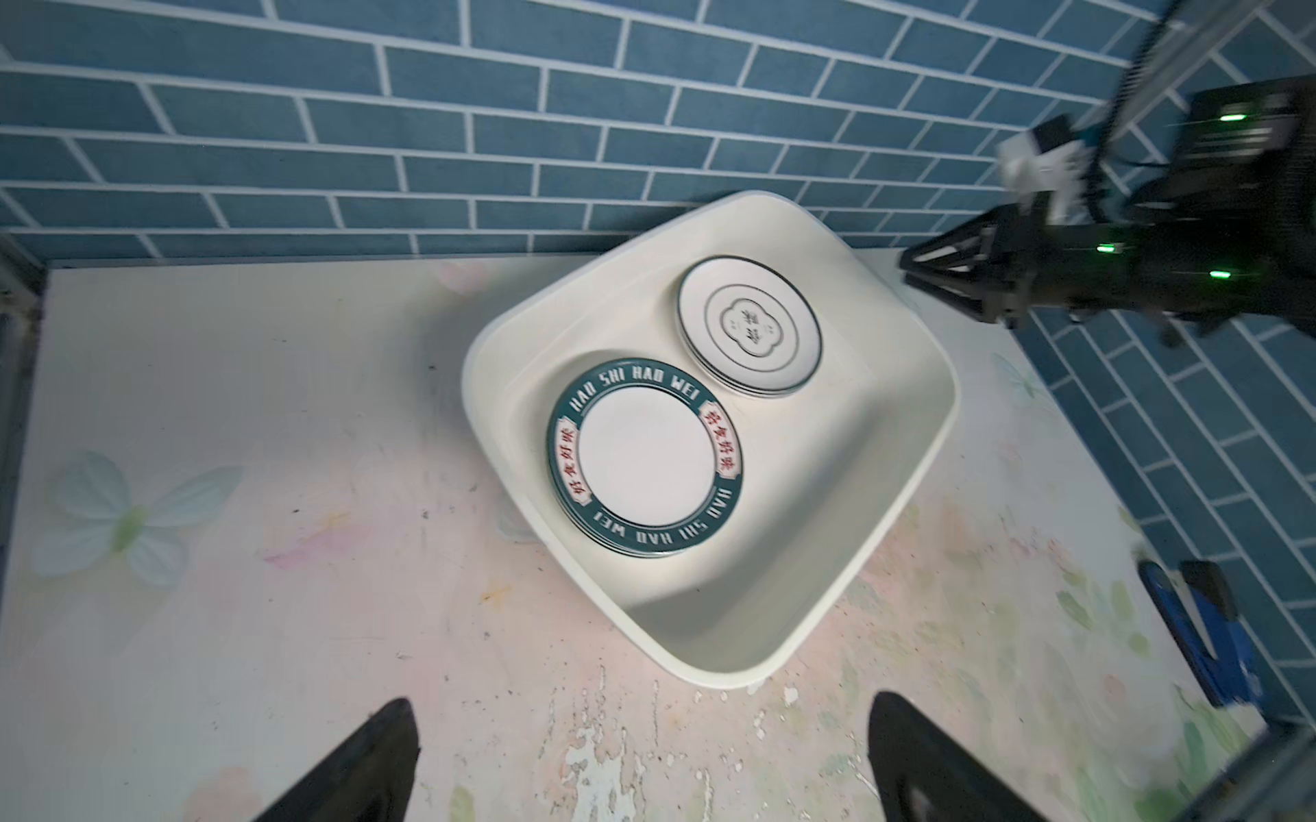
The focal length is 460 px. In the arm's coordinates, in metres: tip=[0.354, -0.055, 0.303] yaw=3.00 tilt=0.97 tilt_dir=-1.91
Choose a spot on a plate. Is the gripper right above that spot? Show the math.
Plate: pixel (646, 460)
Going straight down, the gripper lands at: (528, 710)
Gap right in the picture ≈ 0.085 m
Gap up in the picture ≈ 0.188 m
Picture right, in the arm's axes = (cos(yaw), sin(yaw)) = (cos(3.00), sin(3.00)) = (-0.990, 0.141)
Picture up, in the arm's axes = (-sin(yaw), cos(yaw)) = (-0.141, -0.990)
Move = gap right × picture right + gap up × picture up = 0.085 × (-0.990, 0.141) + 0.188 × (-0.141, -0.990) = (-0.111, -0.174) m
Goal = tip + move = (0.354, -0.055) + (-0.111, -0.174) = (0.243, -0.229) m
Distance to move = √((-0.111)² + (-0.174)²) = 0.206 m
Lined up (within 0.02 m)? 0.206 ≥ 0.02, so no
